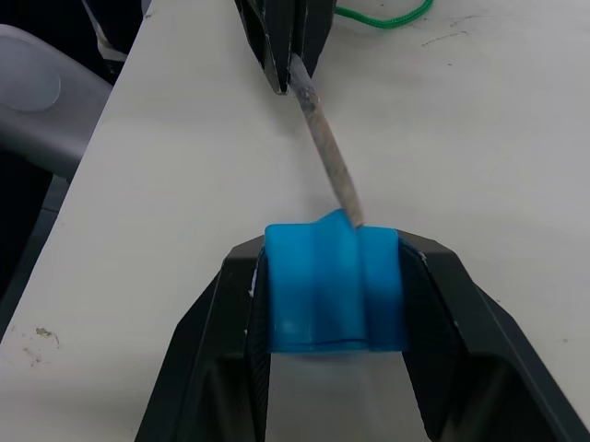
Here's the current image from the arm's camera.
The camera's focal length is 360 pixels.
how wide the light blue block is, in centimeters? Format: JSON
Answer:
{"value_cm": 2.9}
Can you tell how far the light blue block is from the camera, in centimeters? Format: JSON
Answer:
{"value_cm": 7.6}
